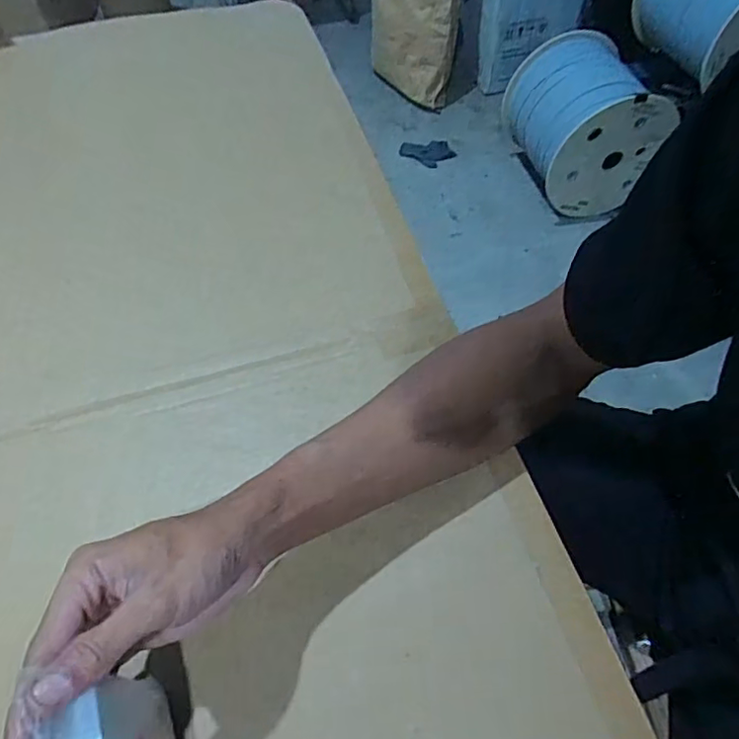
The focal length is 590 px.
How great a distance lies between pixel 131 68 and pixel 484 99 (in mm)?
1366

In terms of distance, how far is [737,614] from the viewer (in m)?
0.406

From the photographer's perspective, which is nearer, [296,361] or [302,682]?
[302,682]

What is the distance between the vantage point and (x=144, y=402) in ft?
1.566

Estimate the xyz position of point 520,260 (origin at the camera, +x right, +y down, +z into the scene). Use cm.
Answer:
(38.7, -28.0, 151.2)

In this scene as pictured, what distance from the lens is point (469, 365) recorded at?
39.2 centimetres

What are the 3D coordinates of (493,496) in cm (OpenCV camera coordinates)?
(8.8, 9.0, 41.9)

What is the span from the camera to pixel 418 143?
1805mm

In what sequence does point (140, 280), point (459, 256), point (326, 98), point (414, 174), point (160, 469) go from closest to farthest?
1. point (160, 469)
2. point (140, 280)
3. point (326, 98)
4. point (459, 256)
5. point (414, 174)

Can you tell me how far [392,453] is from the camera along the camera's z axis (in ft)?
1.223

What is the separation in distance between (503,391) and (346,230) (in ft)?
0.861

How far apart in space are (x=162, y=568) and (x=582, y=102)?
1.524 metres

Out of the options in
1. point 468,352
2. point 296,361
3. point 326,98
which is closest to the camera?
point 468,352

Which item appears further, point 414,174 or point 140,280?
point 414,174

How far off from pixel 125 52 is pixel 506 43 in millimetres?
1417

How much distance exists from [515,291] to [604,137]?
0.431m

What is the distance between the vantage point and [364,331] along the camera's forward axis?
1.669ft

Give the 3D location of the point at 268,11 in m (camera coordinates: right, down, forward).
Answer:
(-0.141, -0.498, 0.819)

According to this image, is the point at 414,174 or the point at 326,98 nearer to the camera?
the point at 326,98

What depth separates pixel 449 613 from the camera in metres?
0.378

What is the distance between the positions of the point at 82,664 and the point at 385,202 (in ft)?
1.540

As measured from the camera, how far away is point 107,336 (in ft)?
1.662

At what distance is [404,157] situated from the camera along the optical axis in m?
1.765
